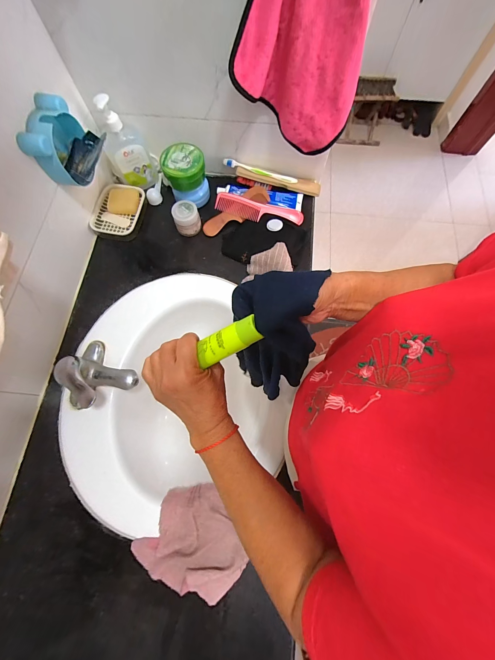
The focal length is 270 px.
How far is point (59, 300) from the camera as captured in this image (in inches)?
22.33

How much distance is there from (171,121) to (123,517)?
31.13 inches

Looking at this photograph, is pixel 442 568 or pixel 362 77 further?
pixel 362 77

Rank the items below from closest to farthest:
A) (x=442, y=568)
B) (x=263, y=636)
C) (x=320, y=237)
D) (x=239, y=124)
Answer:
1. (x=442, y=568)
2. (x=263, y=636)
3. (x=239, y=124)
4. (x=320, y=237)

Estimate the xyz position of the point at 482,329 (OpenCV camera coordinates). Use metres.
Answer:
(0.165, 0.000, 0.187)

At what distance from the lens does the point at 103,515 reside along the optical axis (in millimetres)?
453

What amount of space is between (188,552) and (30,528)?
27.5cm

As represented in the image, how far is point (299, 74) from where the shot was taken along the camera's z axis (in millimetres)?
442

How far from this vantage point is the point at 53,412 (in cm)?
51.3

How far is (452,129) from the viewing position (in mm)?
1734

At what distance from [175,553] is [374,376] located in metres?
0.436

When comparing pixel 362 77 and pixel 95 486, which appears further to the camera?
pixel 362 77

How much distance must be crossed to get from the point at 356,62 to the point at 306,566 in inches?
26.65

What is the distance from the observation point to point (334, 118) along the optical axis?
484mm

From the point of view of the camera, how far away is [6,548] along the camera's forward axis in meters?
0.441

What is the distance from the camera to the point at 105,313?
56.9cm

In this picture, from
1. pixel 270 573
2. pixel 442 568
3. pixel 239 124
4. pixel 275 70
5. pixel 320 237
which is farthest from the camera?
pixel 320 237

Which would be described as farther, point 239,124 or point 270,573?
point 239,124

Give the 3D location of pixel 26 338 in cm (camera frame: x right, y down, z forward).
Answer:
(-43.1, 1.7, 51.9)

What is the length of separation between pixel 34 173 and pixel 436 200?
2198 millimetres

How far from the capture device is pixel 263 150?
0.639m

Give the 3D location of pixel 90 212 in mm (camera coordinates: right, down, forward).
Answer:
(-362, -272, 615)

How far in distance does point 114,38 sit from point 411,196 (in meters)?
1.937
